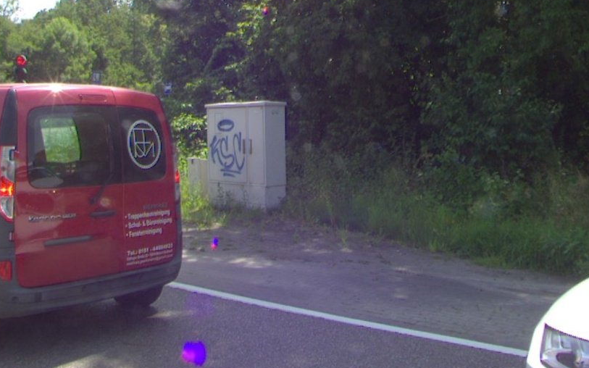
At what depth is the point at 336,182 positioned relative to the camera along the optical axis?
449 inches

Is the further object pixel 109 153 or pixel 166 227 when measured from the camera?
pixel 166 227

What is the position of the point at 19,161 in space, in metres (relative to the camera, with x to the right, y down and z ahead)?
(-1.77, -0.13, 4.47)

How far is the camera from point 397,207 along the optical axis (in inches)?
403

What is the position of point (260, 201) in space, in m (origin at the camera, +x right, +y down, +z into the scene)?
(-0.53, 0.24, 10.78)

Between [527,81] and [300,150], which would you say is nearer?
[527,81]

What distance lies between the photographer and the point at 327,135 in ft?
47.2

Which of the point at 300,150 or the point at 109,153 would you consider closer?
the point at 109,153

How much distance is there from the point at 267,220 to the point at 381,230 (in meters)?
1.78

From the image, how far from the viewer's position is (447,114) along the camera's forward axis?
11.0 meters

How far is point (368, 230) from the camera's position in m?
9.47

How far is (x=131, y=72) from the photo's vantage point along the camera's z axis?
7487cm

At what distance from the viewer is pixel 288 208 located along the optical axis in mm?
9873

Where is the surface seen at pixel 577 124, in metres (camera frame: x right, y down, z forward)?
(5.84, -1.22, 15.30)

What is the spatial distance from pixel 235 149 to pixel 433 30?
16.9 feet

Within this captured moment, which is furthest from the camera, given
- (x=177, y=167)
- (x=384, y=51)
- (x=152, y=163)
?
(x=384, y=51)

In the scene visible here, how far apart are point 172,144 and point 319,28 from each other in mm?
7026

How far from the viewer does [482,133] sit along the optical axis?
11180 millimetres

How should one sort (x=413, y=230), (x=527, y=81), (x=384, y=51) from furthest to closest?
(x=384, y=51) > (x=527, y=81) > (x=413, y=230)

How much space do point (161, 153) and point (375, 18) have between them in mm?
8351

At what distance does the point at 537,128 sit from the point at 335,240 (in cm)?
397

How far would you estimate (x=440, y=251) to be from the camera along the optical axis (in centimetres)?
857

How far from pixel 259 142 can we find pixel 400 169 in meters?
2.27
